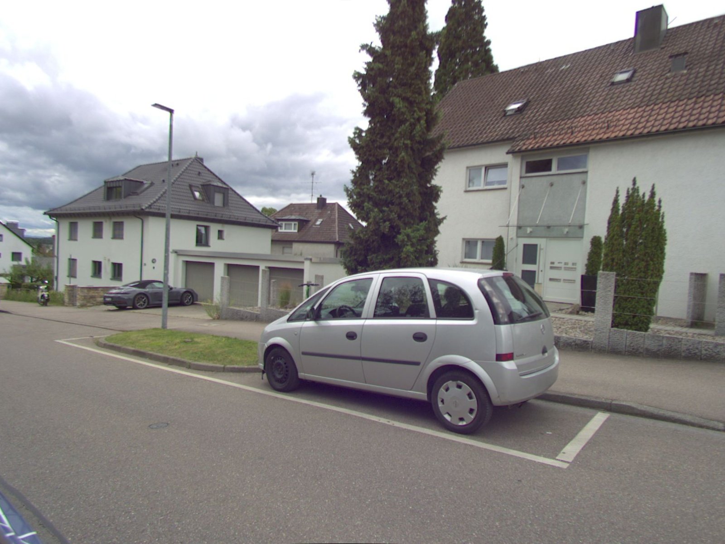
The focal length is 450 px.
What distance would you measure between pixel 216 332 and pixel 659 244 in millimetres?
10791

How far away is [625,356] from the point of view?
7.82m

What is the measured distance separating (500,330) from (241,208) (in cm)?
3350

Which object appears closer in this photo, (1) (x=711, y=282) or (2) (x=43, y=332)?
(1) (x=711, y=282)

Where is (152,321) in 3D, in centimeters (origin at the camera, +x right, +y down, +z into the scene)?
(-802, 184, 1702)

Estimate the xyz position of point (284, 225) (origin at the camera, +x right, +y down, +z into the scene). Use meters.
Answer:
(-7.97, -4.68, 46.19)

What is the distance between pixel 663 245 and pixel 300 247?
3669 centimetres

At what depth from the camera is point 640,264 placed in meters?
9.10

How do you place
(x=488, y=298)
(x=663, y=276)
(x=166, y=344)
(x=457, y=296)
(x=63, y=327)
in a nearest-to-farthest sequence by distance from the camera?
(x=488, y=298)
(x=457, y=296)
(x=663, y=276)
(x=166, y=344)
(x=63, y=327)

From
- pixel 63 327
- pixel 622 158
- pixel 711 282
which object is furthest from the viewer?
pixel 63 327

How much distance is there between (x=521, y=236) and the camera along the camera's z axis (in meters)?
15.5

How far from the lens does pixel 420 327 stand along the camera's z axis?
466 centimetres

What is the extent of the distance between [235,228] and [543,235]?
80.0 ft

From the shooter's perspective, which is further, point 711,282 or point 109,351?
point 711,282

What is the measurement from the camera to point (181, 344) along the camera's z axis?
391 inches

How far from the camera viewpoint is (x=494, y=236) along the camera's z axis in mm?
17012

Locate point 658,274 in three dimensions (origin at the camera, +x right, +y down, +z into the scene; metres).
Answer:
(5.83, 0.06, 9.12)

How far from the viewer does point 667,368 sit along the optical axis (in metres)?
6.96

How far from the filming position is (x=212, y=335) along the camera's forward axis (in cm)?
1206

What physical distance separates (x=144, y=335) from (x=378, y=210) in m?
7.22

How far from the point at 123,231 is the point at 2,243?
51880 millimetres

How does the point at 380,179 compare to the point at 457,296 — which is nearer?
the point at 457,296

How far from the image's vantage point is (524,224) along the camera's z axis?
15.5m
